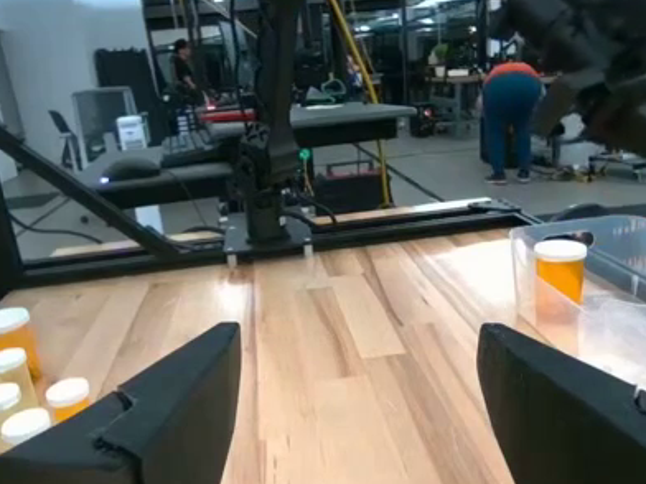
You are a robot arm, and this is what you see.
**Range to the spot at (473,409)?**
approximately 39.8 centimetres

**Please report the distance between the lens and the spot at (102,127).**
approximately 354.5 centimetres

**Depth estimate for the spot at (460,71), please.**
approximately 465.7 centimetres

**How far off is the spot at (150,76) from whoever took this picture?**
approximately 430.6 centimetres

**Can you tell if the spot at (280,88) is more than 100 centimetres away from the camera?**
no

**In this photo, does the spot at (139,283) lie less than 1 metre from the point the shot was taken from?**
yes

